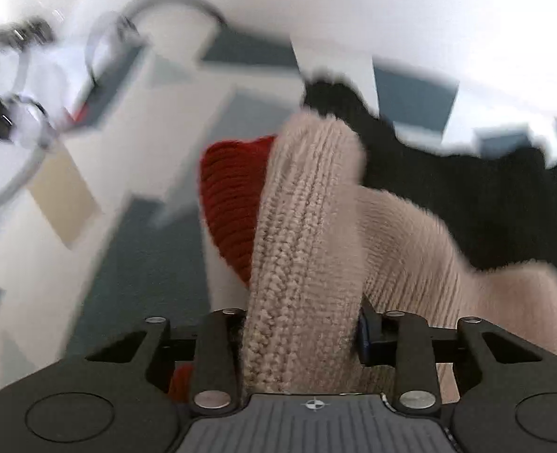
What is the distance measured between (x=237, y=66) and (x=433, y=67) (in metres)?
0.226

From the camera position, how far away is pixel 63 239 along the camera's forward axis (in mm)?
211

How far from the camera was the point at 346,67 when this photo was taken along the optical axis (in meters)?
0.349

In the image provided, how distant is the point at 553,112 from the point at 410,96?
0.234 meters

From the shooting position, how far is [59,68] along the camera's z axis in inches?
12.31

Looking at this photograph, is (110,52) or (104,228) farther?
(110,52)

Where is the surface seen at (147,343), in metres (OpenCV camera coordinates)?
(-0.034, 0.030, 0.083)

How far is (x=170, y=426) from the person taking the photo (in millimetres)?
54

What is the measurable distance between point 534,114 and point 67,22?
2.090ft

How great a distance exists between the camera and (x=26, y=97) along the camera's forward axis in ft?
0.939

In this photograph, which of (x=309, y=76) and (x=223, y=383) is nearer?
(x=223, y=383)

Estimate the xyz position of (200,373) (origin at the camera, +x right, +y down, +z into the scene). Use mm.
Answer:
(-18, 32, 72)

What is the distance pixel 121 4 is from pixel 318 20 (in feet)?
0.799

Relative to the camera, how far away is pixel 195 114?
288 mm

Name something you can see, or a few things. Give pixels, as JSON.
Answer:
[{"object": "chunky knit sweater", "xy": [411, 251]}, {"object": "black band", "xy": [501, 204]}]

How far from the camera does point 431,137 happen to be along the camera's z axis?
304 mm

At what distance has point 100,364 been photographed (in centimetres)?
6.9

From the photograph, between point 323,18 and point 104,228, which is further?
point 323,18
